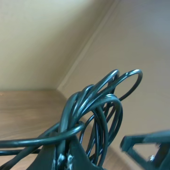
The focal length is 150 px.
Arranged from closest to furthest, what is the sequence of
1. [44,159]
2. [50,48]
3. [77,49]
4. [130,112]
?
1. [44,159]
2. [50,48]
3. [130,112]
4. [77,49]

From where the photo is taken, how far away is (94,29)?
35.56 inches

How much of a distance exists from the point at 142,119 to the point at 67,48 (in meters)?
0.53

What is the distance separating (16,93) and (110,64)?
525mm

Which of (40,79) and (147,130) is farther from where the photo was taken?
(40,79)

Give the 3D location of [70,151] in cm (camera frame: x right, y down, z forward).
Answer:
(-0.7, 3.0, 6.8)

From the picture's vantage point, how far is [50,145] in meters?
0.07

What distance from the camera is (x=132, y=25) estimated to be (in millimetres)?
813

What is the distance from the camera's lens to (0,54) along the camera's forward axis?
1.835 ft

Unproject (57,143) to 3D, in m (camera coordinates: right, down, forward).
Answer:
(-0.014, 0.030, 0.076)

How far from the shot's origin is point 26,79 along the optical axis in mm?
758

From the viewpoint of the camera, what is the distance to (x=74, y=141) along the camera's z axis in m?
0.08

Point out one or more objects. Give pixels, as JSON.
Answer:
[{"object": "strands", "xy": [102, 102]}]

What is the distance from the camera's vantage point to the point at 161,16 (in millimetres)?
751

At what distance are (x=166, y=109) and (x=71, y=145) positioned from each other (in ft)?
2.50

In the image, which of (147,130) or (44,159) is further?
(147,130)

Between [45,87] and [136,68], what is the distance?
52.4 centimetres

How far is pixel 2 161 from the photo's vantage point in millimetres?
423
